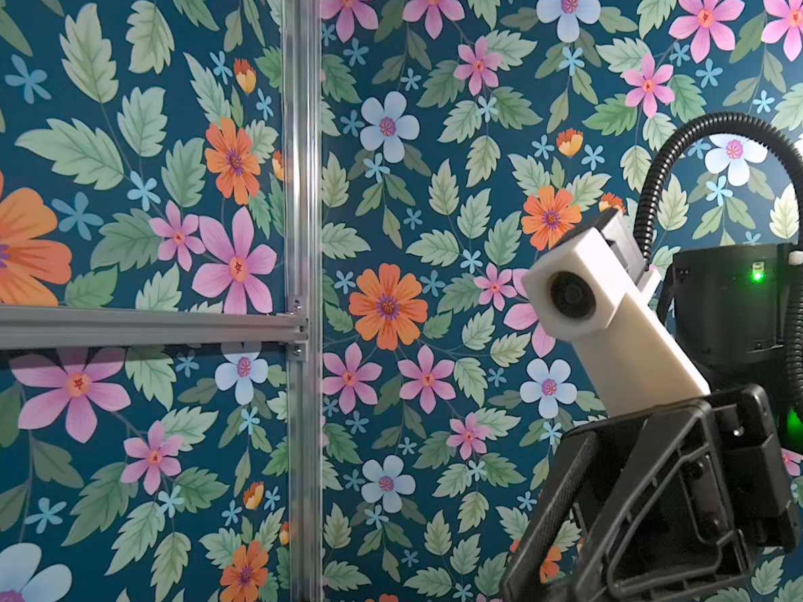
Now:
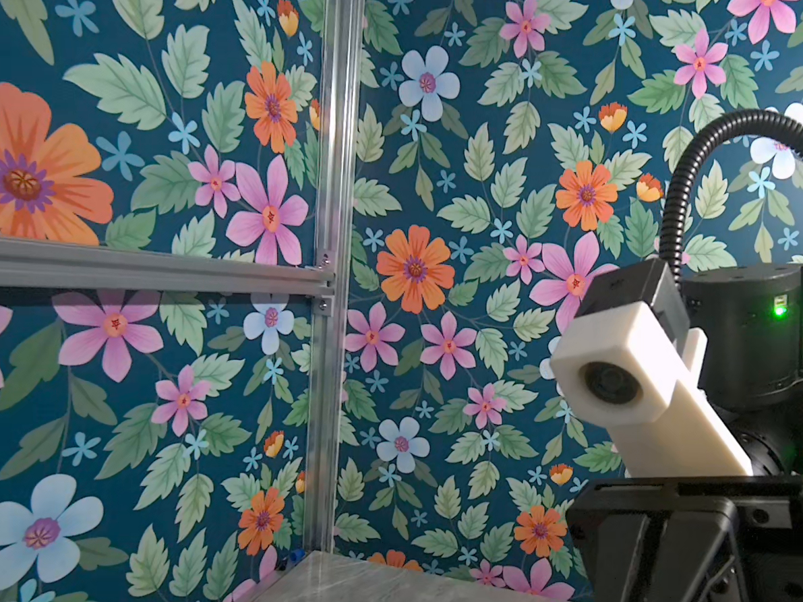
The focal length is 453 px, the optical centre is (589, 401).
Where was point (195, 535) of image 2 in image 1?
[173, 597]
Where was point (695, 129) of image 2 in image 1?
[652, 144]
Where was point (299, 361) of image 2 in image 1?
[275, 409]
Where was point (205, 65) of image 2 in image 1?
[162, 124]
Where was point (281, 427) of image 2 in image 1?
[260, 478]
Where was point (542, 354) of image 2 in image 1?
[521, 379]
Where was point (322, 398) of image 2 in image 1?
[302, 444]
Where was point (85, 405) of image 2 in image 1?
[48, 469]
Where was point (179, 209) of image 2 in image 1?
[142, 265]
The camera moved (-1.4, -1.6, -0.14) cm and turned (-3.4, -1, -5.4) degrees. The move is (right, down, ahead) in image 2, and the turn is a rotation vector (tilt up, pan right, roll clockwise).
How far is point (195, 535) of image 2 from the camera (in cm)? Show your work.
Match in image 1: (173, 597)
Lens distortion: small, but non-square pixels can throw off triangulation
Depth by eye ≈ 53.2 cm
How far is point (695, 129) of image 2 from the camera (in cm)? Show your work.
Match in image 1: (652, 144)
Lens distortion: small, but non-square pixels can throw off triangulation
Depth by eye ≈ 62.8 cm
